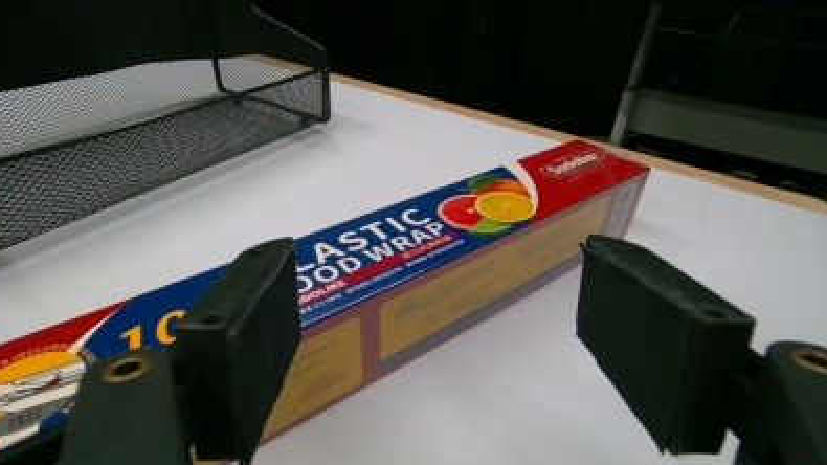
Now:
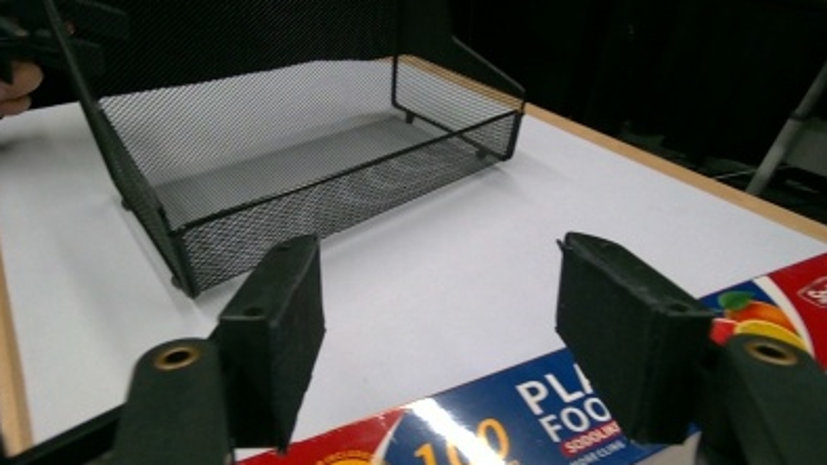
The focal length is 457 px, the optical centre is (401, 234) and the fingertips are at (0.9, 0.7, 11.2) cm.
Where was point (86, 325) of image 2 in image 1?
out of view
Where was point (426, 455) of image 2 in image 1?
[132, 335]
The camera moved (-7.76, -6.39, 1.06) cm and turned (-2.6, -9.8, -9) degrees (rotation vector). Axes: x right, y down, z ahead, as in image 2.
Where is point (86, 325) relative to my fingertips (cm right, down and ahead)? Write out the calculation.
In image 1: out of view, so can't triangulate
Depth ≈ 26.6 cm
Right of the camera ≈ -18.5 cm
Down from the camera ≈ 5.4 cm
From the fingertips = (right, down, depth) − fingertips = (-18.5, 5.4, 26.6) − (0.9, 0.7, 11.2) = (-19.4, 4.7, 15.4) cm
Between the fingers? no
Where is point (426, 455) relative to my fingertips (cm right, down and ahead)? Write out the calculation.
In image 1: (132, 335)
Lens distortion: small
Without the rotation = (132, 335) rotated by (2.6, 9.8, 9) degrees = (220, 273)
Parallax in x = 220 − 426 = -206 px
Pixels from centre = 220 − 401 = -181 px
Depth = (focal length × move right − pixels from centre × move ahead) ÷ parallax = (457 × (-7.76) − (-181) × 1.06) ÷ (-206) = (-3546.32 − (-191.86)) ÷ (-206) = -3354.46 ÷ (-206) = 16.3 cm
Right of the camera = (x − centre x) × depth ÷ focal length = (426 − 401) × 16.3 ÷ 457 = 0.9 cm
Down from the camera = (y − centre y) × depth ÷ focal length = (455 − 234) × 16.3 ÷ 457 = 7.9 cm
From the fingertips = (right, down, depth) − fingertips = (0.9, 7.9, 16.3) − (0.9, 0.7, 11.2) = (0.0, 7.2, 5.1) cm
Between the fingers? no
